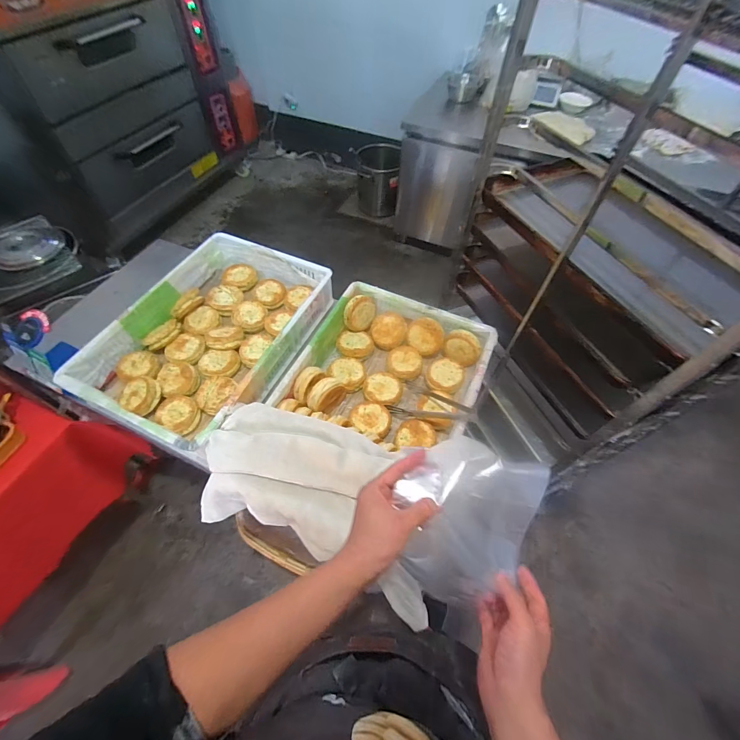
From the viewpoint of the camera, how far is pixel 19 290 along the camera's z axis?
165.0 cm

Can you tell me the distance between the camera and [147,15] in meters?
1.898

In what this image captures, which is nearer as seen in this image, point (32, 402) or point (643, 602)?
point (32, 402)

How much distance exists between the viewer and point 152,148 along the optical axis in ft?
7.323

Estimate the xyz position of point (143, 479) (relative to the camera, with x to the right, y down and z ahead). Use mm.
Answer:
(-986, 475, 1574)

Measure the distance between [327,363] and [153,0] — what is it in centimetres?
236.9

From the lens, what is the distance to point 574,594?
133.2cm

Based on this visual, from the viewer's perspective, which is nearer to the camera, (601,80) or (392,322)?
(392,322)

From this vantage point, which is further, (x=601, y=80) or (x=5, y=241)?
(x=601, y=80)

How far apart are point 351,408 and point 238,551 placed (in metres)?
0.979

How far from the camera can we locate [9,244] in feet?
5.645

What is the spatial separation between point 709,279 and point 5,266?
2575 mm

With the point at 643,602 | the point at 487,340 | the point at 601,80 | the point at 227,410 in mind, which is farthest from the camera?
the point at 601,80

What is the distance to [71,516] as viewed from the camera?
1.051m

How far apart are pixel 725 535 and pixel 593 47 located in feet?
8.437

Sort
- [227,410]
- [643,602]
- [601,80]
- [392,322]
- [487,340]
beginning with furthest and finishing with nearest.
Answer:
[601,80], [643,602], [392,322], [487,340], [227,410]

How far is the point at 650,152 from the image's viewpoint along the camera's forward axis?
2.797 feet

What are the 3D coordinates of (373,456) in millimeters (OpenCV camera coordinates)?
(6, 163, 683)

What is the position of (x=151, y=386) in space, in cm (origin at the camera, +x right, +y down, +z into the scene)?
(-53.1, 4.1, 87.6)

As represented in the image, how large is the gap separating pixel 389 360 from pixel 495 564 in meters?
0.562

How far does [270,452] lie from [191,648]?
1.130ft

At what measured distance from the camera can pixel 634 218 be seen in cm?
95.2

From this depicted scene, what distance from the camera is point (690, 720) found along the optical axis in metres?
1.314
